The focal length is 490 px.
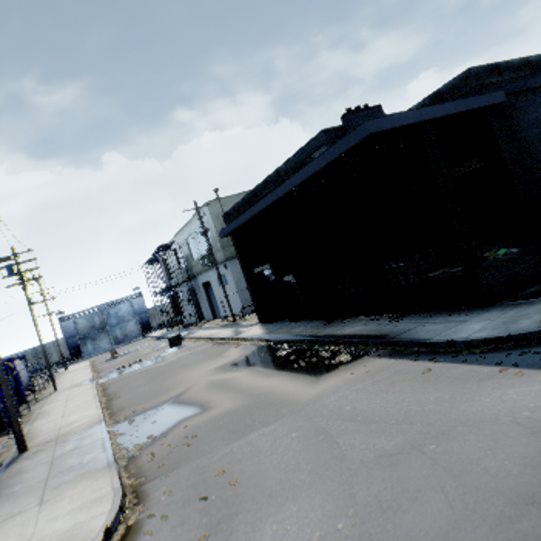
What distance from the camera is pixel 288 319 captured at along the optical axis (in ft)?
86.6

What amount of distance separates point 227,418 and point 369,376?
3.61 metres

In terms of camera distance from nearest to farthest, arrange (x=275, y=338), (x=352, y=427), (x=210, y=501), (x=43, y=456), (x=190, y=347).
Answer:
(x=210, y=501) → (x=352, y=427) → (x=43, y=456) → (x=275, y=338) → (x=190, y=347)

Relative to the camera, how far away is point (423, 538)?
17.1 ft

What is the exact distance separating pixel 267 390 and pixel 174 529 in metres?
6.56

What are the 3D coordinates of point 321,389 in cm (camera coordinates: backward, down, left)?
(-1207, 282, -121)

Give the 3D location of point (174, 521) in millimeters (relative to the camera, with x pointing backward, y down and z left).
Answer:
(-7624, 3720, 1429)

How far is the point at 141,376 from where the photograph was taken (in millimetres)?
26463

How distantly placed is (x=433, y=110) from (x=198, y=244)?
117ft

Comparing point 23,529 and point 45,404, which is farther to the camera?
point 45,404

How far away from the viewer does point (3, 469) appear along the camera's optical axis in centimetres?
1437

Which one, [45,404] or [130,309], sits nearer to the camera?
[45,404]

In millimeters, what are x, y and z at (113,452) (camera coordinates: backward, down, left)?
(-12349, 4398, 3840)

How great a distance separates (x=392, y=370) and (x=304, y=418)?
2548 millimetres

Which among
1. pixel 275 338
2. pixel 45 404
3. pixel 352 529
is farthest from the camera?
pixel 45 404

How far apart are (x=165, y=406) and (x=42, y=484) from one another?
538 centimetres

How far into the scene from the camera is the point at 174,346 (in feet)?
121

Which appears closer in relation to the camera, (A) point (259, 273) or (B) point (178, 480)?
(B) point (178, 480)

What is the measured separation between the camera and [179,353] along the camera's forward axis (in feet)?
103

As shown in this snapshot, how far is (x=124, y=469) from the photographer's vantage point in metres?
11.0

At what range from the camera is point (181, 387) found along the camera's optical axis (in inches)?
747

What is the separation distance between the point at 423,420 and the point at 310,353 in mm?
8796

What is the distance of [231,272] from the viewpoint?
1609 inches
